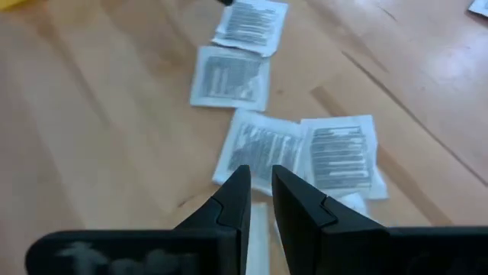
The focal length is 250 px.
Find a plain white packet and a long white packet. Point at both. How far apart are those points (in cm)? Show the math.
Plain white packet: at (231, 75), depth ≈ 18.7 cm
Long white packet: at (264, 138), depth ≈ 16.9 cm
Offset across the image ≈ 5.3 cm
Depth offset = 18.7 − 16.9 = 1.8 cm
Total distance = √(offset across the image² + depth offset²) = √(5.3² + 1.8²) = 5.6 cm
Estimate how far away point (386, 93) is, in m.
0.178
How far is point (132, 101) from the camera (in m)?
0.186
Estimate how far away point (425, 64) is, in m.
0.184
